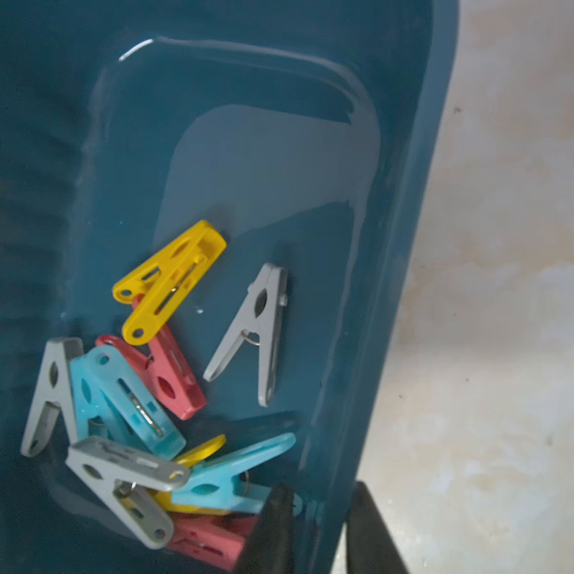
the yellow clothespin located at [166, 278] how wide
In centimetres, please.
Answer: 2.4 cm.
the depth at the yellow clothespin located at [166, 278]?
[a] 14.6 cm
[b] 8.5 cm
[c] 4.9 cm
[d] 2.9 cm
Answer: [a] 14.6 cm
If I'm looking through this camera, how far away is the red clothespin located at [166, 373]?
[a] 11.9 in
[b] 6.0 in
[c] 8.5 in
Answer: [b] 6.0 in
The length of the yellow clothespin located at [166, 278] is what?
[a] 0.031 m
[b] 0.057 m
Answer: [b] 0.057 m
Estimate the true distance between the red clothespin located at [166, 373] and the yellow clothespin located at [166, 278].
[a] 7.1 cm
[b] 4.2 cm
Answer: [b] 4.2 cm
